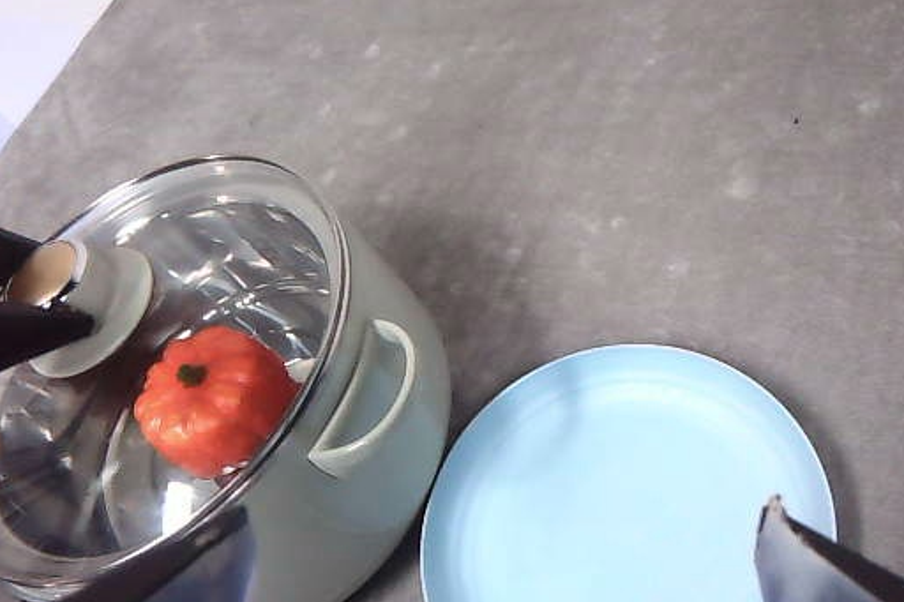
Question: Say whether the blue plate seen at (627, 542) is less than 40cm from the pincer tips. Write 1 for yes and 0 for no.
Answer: 1

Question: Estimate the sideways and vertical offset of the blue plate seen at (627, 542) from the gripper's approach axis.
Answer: right: 6.1cm / down: 14.9cm

